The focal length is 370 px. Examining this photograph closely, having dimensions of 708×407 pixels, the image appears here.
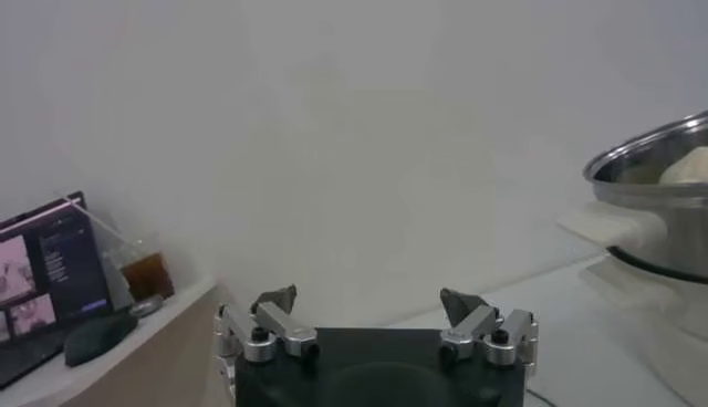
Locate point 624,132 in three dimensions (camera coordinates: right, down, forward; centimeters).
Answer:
(45.1, -12.2, 60.4)

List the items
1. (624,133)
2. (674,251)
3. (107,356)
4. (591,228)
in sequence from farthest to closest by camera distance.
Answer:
(624,133)
(107,356)
(591,228)
(674,251)

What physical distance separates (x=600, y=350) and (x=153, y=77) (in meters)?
0.820

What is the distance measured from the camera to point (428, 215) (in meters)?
0.666

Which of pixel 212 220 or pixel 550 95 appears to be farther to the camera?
pixel 212 220

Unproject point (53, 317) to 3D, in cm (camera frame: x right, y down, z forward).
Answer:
(-59.9, 22.3, 71.4)

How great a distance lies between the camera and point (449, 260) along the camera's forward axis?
67.6cm

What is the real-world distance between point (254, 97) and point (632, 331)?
2.173ft

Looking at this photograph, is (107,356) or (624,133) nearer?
(107,356)

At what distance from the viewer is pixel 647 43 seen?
57.7 centimetres

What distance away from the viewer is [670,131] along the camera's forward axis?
40.1 centimetres

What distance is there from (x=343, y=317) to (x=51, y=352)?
19.06 inches

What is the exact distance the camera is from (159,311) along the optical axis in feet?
2.006

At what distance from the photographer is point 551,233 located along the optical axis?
64.7cm

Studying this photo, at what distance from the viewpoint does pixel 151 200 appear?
2.357 ft

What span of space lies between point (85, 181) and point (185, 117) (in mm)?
255

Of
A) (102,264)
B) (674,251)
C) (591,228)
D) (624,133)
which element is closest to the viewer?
(674,251)

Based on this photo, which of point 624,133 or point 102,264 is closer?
point 624,133

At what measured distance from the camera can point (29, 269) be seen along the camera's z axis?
71.9 cm

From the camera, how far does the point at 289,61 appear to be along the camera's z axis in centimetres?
64.4

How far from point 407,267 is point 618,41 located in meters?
0.513

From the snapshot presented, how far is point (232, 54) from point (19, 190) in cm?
53.6

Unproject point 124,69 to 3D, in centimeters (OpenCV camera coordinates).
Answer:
(-43.4, -25.5, 67.6)
